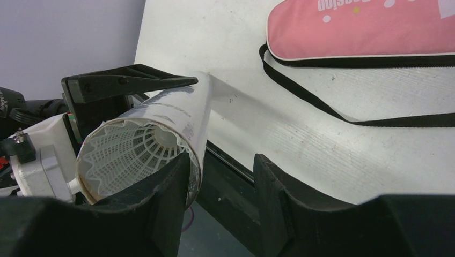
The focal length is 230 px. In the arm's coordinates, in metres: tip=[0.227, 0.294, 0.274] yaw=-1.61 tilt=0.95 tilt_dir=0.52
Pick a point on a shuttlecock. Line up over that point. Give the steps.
Shuttlecock: at (134, 150)
Where the gripper would land: (326, 124)
Gap right in the image ≈ -0.062 m
Gap up in the image ≈ 0.000 m
Image right, in the arm's axes = (cos(yaw), sin(yaw)) = (cos(-1.61), sin(-1.61)) = (-0.039, -0.999)
Image up, in the arm's axes = (-sin(yaw), cos(yaw)) = (0.999, -0.039)
Move = gap right · image right + gap up · image up = -0.062 · (-0.039, -0.999) + 0.000 · (0.999, -0.039) = (0.002, 0.062) m
New position = tip + move = (0.227, 0.294) + (0.002, 0.062) = (0.229, 0.356) m
Length of the move = √(0.002² + 0.062²) = 0.062 m
Lined up to begin with (within 0.02 m)? 0.062 ≥ 0.02, so no
